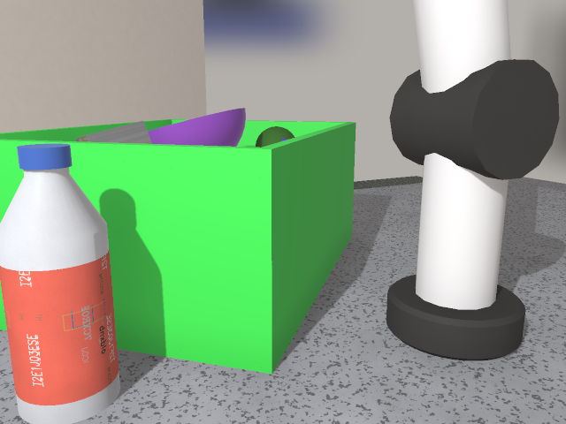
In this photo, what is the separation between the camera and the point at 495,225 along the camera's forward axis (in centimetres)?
39.4

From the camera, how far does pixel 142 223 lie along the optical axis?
0.38m

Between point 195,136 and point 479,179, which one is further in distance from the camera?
point 195,136

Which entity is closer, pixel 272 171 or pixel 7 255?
pixel 7 255

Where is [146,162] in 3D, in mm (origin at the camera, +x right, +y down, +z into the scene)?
(-101, -37, 365)

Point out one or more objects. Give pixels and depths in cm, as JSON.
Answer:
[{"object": "bottle", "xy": [57, 293], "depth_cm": 29.7}]

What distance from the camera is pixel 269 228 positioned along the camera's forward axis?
349 mm

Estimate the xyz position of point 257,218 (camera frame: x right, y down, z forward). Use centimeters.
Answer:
(-1.8, 0.5, 35.0)

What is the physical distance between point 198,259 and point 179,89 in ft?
16.29

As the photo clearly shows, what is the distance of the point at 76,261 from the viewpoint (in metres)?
0.30

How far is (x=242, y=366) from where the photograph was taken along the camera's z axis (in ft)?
1.25

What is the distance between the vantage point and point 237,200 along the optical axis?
0.35 meters

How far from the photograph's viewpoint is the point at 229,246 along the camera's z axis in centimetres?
36.1

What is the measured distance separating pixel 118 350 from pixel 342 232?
34.2 cm

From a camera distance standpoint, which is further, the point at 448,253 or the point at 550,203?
the point at 550,203

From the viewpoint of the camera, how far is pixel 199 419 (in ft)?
1.05

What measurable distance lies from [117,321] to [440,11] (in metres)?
0.35

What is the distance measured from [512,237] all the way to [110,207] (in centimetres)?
60.1
